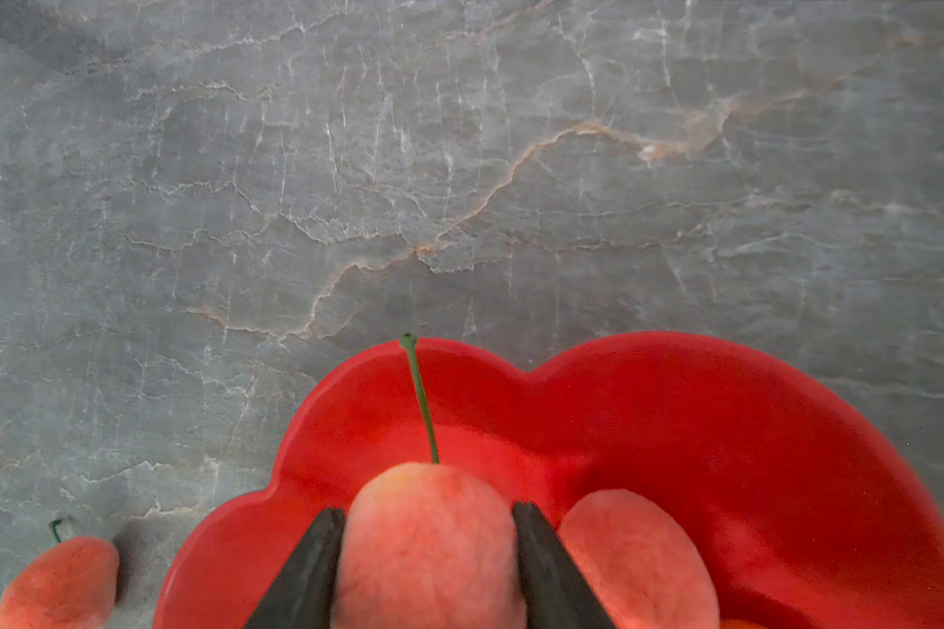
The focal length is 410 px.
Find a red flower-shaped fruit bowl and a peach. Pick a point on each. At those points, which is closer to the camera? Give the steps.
Red flower-shaped fruit bowl: pixel (687, 420), depth ≈ 10.5 cm
Peach: pixel (427, 600), depth ≈ 7.2 cm
Depths: 7.2 < 10.5
Closer: peach
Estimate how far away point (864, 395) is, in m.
0.125
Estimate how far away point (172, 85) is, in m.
0.256
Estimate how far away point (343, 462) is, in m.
0.136
